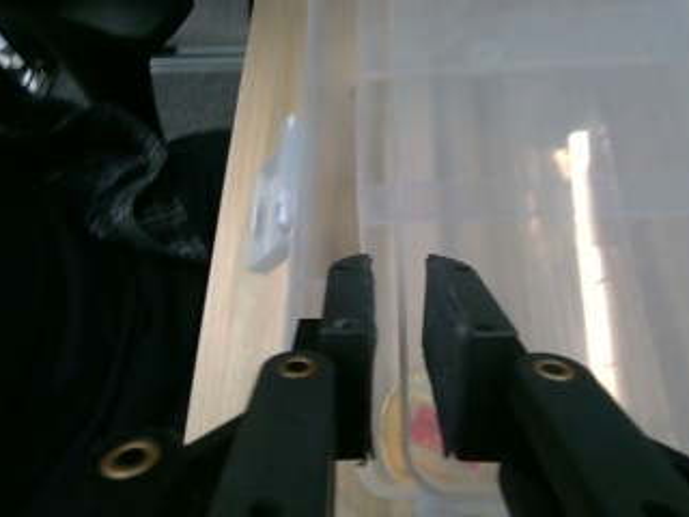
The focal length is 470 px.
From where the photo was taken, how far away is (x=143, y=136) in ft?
1.357

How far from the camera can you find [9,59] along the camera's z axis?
4.048 feet

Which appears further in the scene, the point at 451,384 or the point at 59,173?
the point at 59,173

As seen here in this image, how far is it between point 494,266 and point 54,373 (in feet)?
0.969

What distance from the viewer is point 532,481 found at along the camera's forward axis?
6.3 centimetres

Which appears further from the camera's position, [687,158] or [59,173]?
[59,173]

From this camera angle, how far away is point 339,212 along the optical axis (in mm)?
295

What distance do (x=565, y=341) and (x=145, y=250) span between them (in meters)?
0.303

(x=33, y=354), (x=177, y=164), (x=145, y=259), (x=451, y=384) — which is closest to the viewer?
(x=451, y=384)

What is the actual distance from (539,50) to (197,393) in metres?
0.302

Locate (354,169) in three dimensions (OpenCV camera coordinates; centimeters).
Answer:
(0.6, -5.8, 30.2)

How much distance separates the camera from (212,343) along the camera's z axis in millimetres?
296

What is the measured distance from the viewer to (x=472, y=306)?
82mm

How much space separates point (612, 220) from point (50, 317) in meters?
0.364

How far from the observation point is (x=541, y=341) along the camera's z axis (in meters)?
0.242

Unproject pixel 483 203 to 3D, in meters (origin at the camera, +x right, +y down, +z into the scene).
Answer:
(0.079, -0.031, 0.265)

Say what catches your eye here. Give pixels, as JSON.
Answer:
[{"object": "light wooden table", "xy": [246, 281]}]

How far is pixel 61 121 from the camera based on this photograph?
378 mm
